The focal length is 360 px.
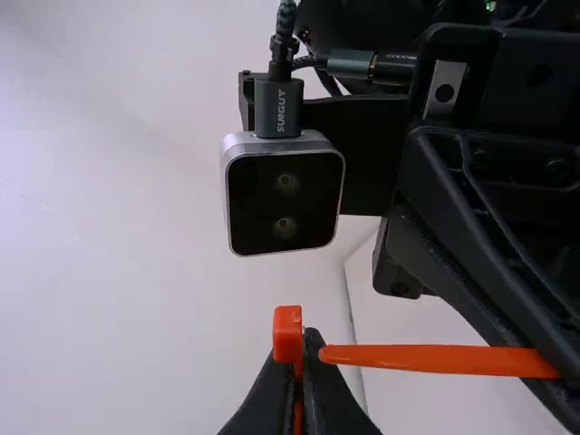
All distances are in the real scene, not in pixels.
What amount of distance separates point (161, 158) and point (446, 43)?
828 mm

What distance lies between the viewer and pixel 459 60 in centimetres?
10.8

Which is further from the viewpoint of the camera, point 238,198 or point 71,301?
point 71,301

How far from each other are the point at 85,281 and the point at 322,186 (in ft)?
1.537

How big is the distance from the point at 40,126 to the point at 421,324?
791mm

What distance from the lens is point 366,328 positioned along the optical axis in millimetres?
781

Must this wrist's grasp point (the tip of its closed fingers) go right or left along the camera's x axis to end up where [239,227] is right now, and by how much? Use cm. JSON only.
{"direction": "left", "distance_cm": 2.0}

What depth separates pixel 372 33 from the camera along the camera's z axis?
0.172 meters

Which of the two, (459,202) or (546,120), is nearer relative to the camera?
(459,202)

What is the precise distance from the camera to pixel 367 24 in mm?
171

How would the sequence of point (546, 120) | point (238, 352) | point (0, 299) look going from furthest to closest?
point (238, 352) → point (0, 299) → point (546, 120)

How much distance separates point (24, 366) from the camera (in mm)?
360

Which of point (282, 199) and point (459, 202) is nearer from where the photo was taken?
point (459, 202)

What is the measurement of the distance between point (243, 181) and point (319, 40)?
11.0 cm

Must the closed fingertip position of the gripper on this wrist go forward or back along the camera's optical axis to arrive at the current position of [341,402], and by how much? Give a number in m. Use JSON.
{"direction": "back", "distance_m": 0.036}

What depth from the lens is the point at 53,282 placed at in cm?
44.3

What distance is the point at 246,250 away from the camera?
125mm

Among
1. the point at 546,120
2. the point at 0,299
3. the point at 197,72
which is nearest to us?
the point at 546,120

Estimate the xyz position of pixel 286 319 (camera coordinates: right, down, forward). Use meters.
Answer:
(-0.002, 0.020, 0.070)

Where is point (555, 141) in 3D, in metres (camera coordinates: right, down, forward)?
(0.076, -0.023, 0.103)

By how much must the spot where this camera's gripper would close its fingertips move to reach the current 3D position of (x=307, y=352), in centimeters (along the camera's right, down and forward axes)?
(0.2, -0.5, -1.7)

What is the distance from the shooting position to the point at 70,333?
0.412 m

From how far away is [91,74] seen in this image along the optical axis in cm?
87.9

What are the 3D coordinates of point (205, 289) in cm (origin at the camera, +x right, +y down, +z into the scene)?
(-16.0, 11.8, 61.1)

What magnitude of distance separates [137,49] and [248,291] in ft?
2.118

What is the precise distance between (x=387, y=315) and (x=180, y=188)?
531 mm

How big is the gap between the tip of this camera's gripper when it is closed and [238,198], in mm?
52
